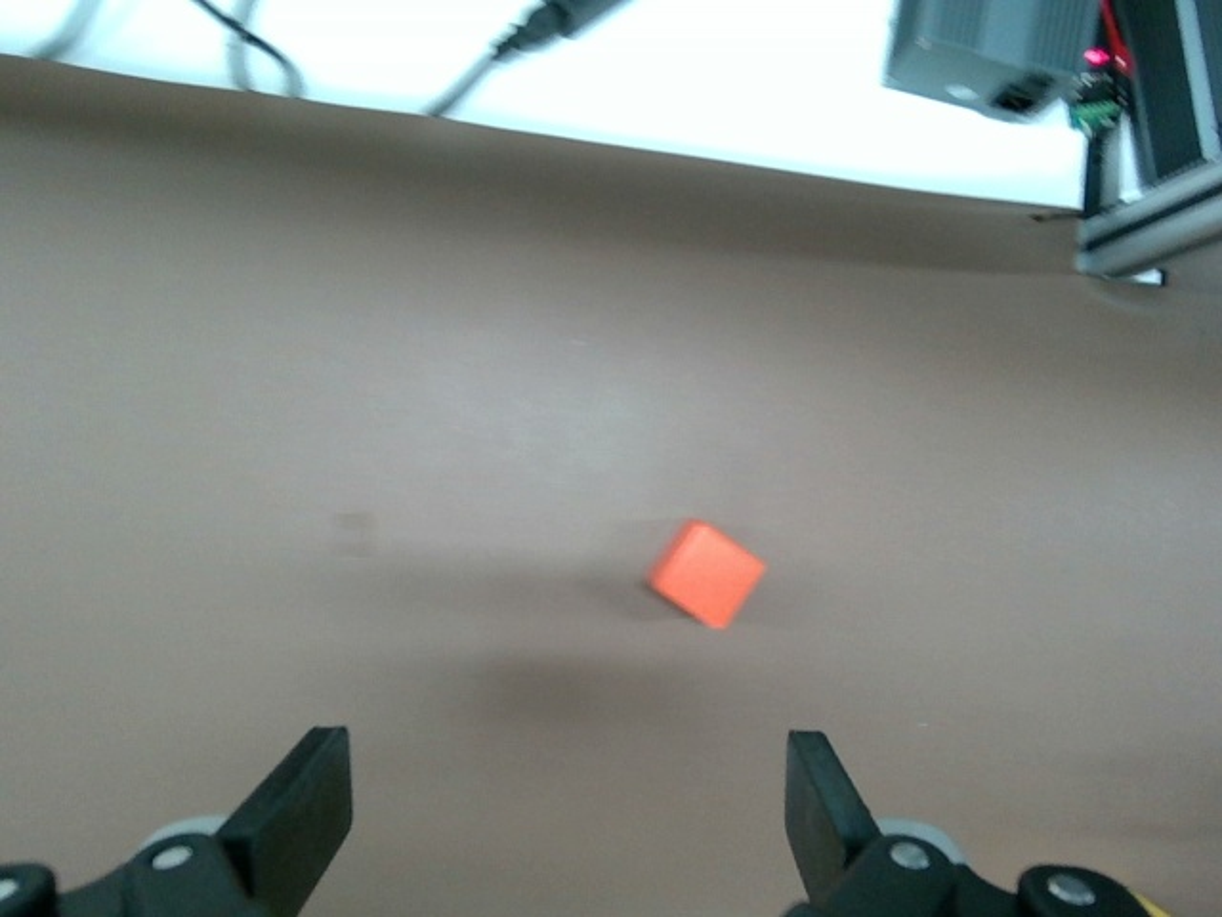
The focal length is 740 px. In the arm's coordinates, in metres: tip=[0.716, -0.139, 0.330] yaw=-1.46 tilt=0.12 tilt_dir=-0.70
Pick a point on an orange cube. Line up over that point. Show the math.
Orange cube: pixel (707, 572)
Where the gripper would land: (559, 558)
Offset right in the picture ≈ 0.091 m
Offset up in the picture ≈ -0.005 m
Picture right, in the arm's axes = (cos(yaw), sin(yaw)) = (cos(-1.46), sin(-1.46)) = (0.111, -0.994)
Picture up, in the arm's axes = (-sin(yaw), cos(yaw)) = (0.994, 0.111)
Move = offset right × picture right + offset up × picture up = 0.091 × (0.111, -0.994) + (-0.005) × (0.994, 0.111) = (0.005, -0.091) m
Goal = tip + move = (0.716, -0.139) + (0.005, -0.091) = (0.721, -0.230) m
Distance to move = √(0.005² + (-0.091)²) = 0.091 m
Lined up already (within 0.02 m)? 0.091 ≥ 0.02, so no
